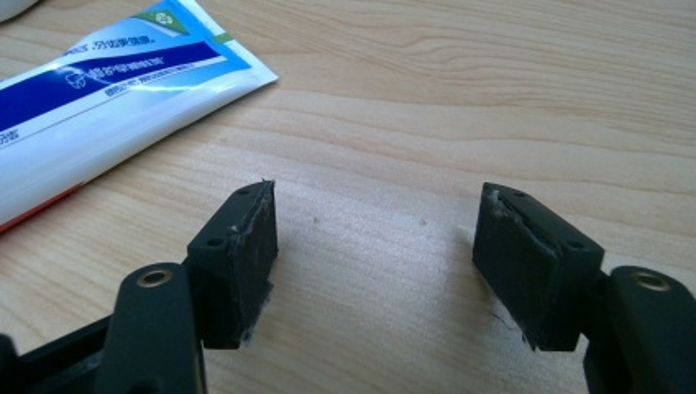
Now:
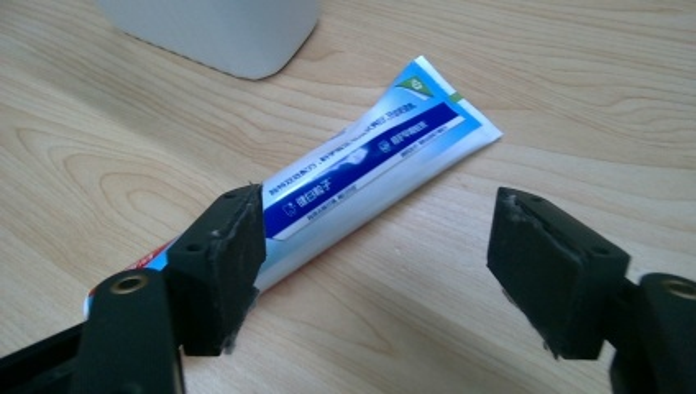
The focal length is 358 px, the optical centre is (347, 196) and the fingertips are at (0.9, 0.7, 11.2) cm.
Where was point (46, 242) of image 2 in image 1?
out of view
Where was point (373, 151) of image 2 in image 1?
[54, 85]
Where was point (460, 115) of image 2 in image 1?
[222, 56]
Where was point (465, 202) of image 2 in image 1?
[219, 160]
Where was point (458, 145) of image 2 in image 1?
[207, 87]
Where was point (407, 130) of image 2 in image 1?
[127, 65]
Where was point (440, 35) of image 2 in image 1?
out of view
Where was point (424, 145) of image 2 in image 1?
[147, 82]
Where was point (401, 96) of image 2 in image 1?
[134, 27]
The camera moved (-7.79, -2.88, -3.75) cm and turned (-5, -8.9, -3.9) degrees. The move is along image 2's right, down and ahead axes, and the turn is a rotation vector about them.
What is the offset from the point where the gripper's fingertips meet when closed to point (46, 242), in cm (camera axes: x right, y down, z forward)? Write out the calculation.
Same point in image 1: out of view, so can't triangulate
Estimated depth ≈ 18.1 cm
Right of the camera ≈ -15.4 cm
Down from the camera ≈ 2.3 cm
Offset = (right, down, depth) - fingertips = (-15.4, 2.3, 18.1) - (0.9, 0.7, 11.2) = (-16.3, 1.6, 6.9) cm
Between the fingers? no
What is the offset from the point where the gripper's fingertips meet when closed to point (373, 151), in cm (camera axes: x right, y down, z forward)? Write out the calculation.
Same point in image 1: (54, 85)
Lens distortion: small
Corrected for the turn = (54, 85) rotated by (5, 8.9, 3.9) degrees = (138, 47)
Parallax in x = 138 - 373 = -235 px
Pixels from centre = 138 - 347 = -209 px
Depth = (focal length * move right - pixels from centre * move ahead) / parallax = (358 * (-7.79) - (-209) * (-3.75)) / (-235) = (-2788.82 - 783.75) / (-235) = -3572.57 / (-235) = 15.2 cm
Right of the camera = (x - centre x) * depth / focal length = (373 - 347) * 15.2 / 358 = 1.1 cm
Down from the camera = (y - centre y) * depth / focal length = (151 - 196) * 15.2 / 358 = -1.9 cm
Offset = (right, down, depth) - fingertips = (1.1, -1.9, 15.2) - (0.9, 0.7, 11.2) = (0.2, -2.6, 4.0) cm
Between the fingers? no
